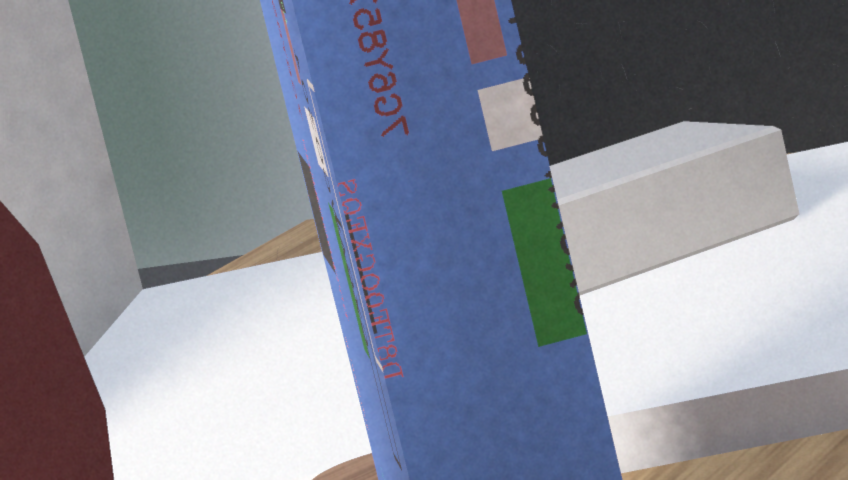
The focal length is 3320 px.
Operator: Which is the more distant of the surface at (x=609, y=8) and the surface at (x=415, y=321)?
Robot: The surface at (x=609, y=8).
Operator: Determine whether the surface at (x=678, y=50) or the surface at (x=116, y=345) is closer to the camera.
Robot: The surface at (x=116, y=345).
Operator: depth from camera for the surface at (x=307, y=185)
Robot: About 69.4 cm.
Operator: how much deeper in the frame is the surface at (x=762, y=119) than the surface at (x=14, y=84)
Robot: About 32.0 cm.
